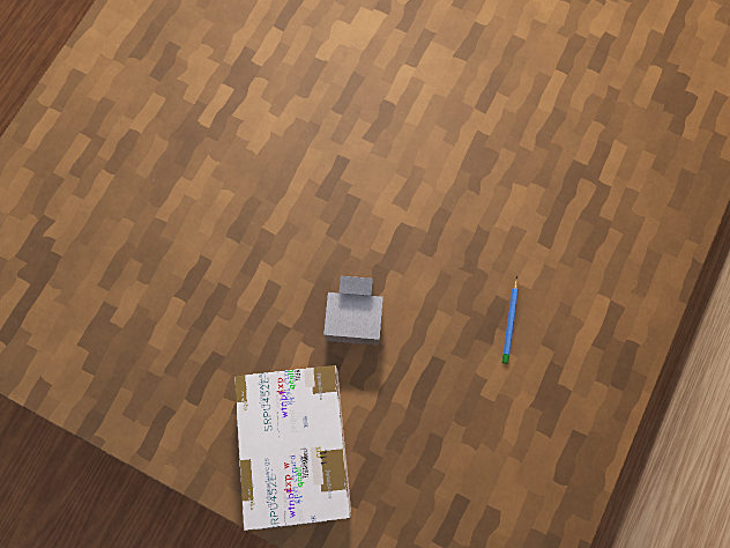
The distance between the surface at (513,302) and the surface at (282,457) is 41.4 cm.
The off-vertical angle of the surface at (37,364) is 90°.
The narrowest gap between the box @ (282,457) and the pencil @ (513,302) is 24.9 cm.
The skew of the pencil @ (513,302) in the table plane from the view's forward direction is 10°.
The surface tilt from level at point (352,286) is 11°.
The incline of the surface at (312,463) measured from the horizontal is 0°.
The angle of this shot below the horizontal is 77°.
